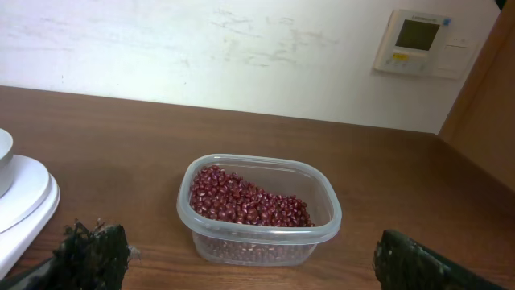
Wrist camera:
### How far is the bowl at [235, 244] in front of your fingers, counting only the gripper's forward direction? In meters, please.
roughly 0.114 m

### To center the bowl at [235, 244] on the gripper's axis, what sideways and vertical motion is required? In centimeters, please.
2.0 cm left, 11.8 cm down

